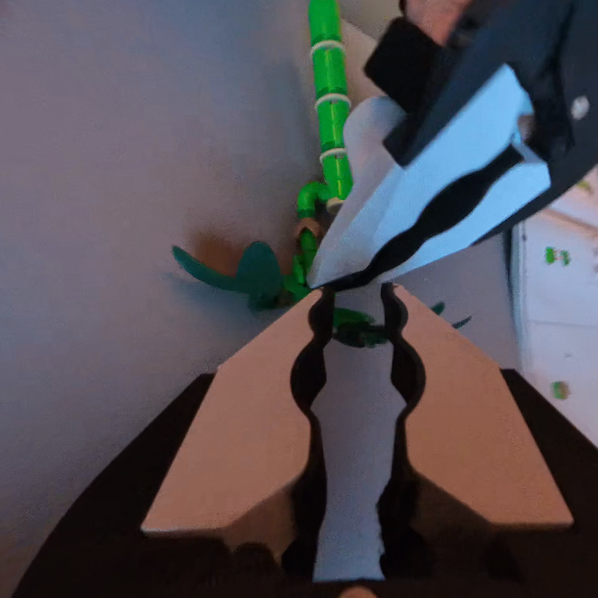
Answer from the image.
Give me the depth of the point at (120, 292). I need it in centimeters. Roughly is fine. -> about 15 centimeters
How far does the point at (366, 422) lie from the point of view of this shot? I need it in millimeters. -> about 179 millimeters
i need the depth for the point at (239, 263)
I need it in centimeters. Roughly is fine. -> about 17 centimeters
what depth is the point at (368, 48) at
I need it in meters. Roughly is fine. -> about 0.26 meters
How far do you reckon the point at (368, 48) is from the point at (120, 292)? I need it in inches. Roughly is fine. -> about 8 inches
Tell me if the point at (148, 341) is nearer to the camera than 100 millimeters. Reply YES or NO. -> NO
